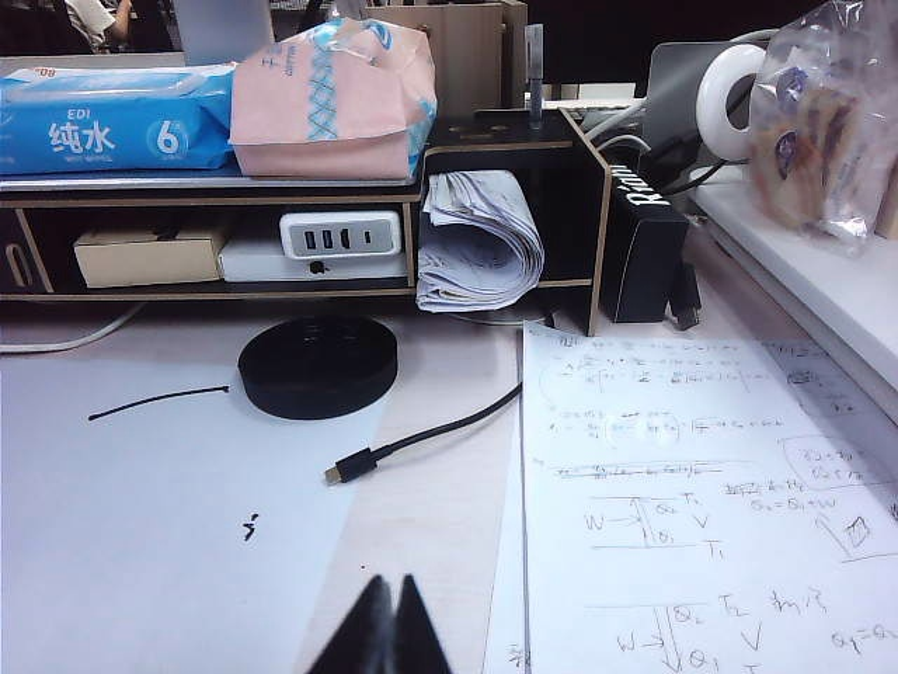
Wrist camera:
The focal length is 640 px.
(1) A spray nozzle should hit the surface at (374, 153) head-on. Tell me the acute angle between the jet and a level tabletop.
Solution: roughly 8°
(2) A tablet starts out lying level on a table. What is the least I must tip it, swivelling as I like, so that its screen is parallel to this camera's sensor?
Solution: roughly 59°
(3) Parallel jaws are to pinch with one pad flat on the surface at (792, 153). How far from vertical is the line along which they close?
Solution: roughly 89°
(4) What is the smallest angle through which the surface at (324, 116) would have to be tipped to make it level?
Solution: roughly 43°
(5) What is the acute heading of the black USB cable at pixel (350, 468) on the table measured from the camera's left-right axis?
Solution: roughly 33°
